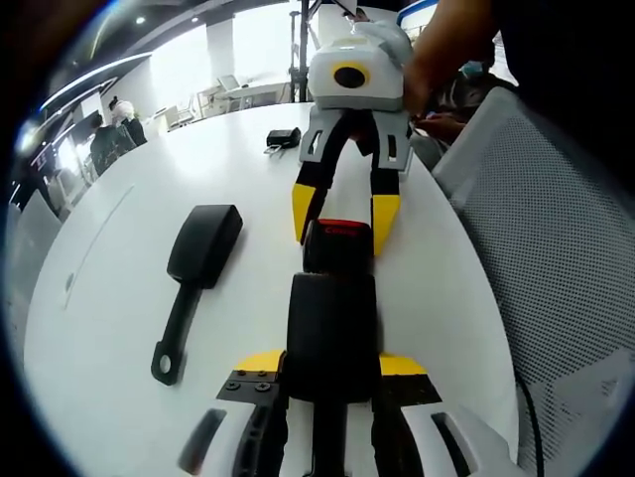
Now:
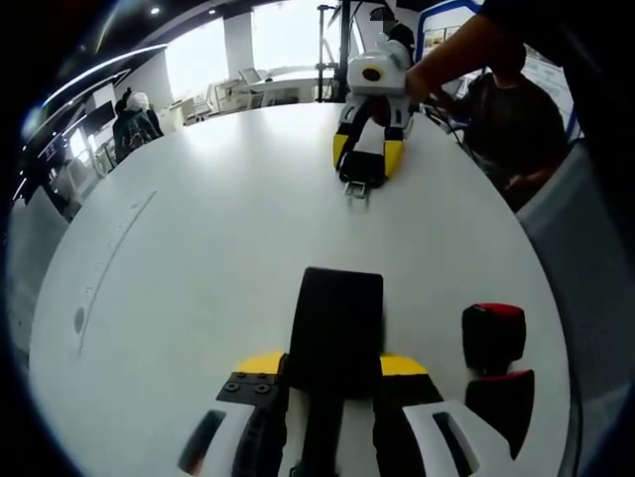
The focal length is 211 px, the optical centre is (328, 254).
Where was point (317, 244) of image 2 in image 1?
[222, 200]
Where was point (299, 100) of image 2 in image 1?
[276, 103]
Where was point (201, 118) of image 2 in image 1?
[184, 125]
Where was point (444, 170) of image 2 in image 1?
hidden
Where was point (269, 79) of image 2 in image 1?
[246, 85]
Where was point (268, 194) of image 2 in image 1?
[204, 175]
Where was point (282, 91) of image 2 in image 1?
[259, 96]
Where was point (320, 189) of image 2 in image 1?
[239, 167]
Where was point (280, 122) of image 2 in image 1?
[234, 125]
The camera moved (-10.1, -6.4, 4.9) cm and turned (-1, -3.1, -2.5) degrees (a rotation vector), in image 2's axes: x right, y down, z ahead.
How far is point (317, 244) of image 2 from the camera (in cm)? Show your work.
Same point in image 1: (222, 200)
Lens distortion: too large to triangulate
Estimated depth ≈ 17.7 cm
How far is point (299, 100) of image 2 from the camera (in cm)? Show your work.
Same point in image 1: (276, 103)
Lens distortion: too large to triangulate
Estimated depth ≈ 203.6 cm
